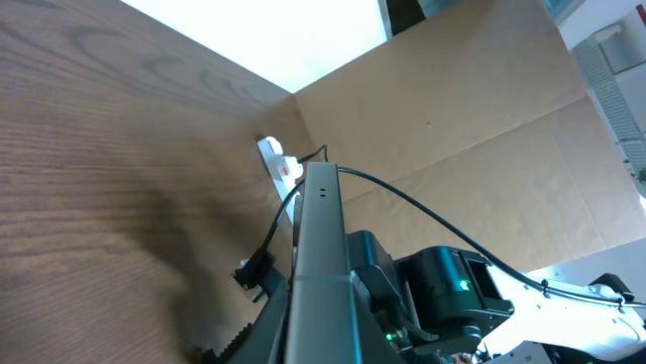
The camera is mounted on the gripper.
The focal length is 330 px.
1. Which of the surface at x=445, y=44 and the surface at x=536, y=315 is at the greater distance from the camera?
surface at x=445, y=44
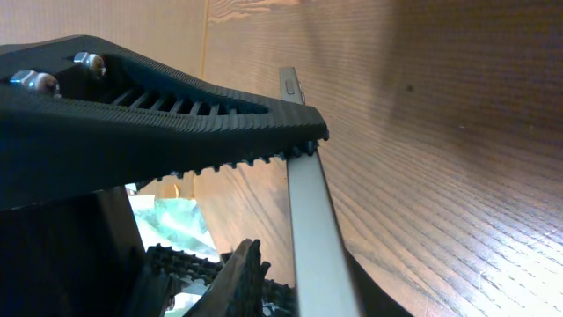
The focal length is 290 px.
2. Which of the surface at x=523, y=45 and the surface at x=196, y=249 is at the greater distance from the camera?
surface at x=196, y=249
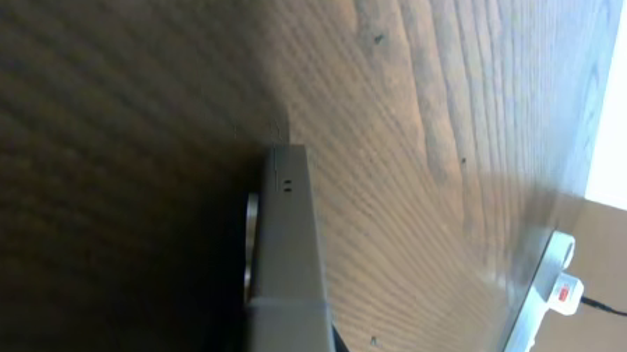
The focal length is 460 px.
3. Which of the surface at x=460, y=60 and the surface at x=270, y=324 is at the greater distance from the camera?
surface at x=460, y=60
